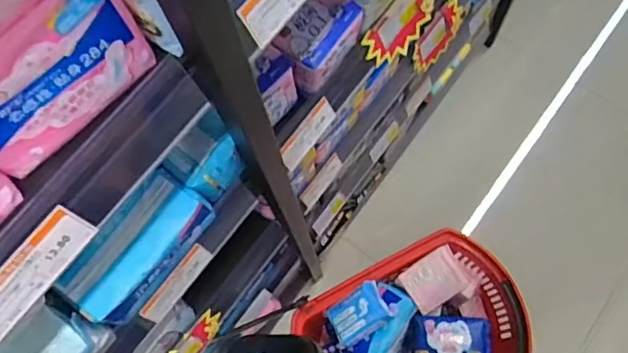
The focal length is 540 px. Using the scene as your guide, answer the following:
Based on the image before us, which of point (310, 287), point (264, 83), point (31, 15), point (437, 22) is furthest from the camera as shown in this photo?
point (310, 287)

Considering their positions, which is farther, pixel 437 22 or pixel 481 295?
pixel 481 295

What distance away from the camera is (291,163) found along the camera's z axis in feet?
2.307

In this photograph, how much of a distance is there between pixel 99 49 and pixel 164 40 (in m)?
0.060

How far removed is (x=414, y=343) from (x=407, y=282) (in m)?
0.140

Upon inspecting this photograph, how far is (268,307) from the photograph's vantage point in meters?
1.177

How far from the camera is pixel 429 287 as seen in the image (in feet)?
3.734

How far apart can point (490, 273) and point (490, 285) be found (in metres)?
0.070

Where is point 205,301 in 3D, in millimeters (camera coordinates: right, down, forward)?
(-167, 193, 840)

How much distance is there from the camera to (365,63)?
0.744 metres

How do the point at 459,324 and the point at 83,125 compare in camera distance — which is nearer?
the point at 83,125

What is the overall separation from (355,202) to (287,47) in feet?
2.587

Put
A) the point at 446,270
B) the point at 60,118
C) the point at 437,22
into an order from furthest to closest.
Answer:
the point at 446,270 > the point at 437,22 > the point at 60,118

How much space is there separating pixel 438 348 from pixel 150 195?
2.590 ft

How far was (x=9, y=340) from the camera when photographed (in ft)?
1.674

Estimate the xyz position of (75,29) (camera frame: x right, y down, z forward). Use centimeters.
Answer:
(-13.5, -8.3, 31.9)

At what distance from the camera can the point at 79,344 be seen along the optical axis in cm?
51.5

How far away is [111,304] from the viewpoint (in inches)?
20.74

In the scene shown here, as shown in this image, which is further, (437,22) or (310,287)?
(310,287)

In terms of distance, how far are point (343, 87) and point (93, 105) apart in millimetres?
414

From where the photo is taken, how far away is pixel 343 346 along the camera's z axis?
1.136 m

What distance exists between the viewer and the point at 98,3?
323mm

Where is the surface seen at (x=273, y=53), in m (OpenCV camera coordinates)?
(-0.045, -0.138, 0.617)
